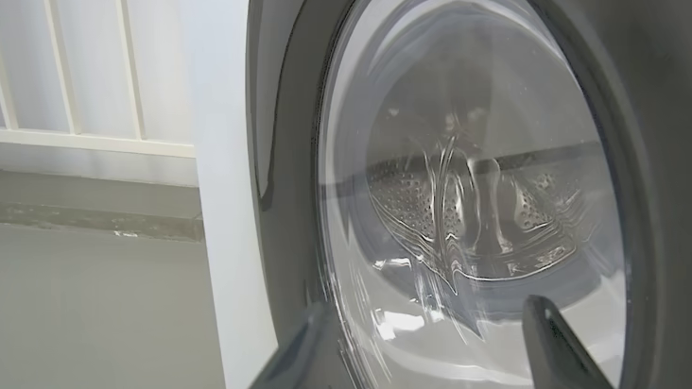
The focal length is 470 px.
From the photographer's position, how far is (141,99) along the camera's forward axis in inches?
53.99

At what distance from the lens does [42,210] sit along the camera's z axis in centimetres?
137.9

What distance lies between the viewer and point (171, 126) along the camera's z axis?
4.549ft

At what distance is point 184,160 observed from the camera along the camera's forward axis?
1465mm

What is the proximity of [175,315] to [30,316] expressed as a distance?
260mm

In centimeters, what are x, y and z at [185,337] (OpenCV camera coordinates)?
(-29.1, 26.8, 91.7)

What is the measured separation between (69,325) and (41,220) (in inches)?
21.01

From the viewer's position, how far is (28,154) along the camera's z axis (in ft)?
5.05

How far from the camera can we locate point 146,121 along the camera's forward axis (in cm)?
139.3

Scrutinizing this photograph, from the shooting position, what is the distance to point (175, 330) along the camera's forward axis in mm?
935

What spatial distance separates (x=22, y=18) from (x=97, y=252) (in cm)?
60.7

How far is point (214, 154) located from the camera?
0.45 metres

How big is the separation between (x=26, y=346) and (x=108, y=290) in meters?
0.20

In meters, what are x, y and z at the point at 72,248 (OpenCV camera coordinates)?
(-0.653, 0.137, 1.265)

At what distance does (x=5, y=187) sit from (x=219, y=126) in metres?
1.33

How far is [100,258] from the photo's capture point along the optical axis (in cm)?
121.8

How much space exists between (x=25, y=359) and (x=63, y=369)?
3.12 inches

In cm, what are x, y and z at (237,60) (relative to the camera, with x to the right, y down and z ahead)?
(-8.7, -10.9, 42.0)
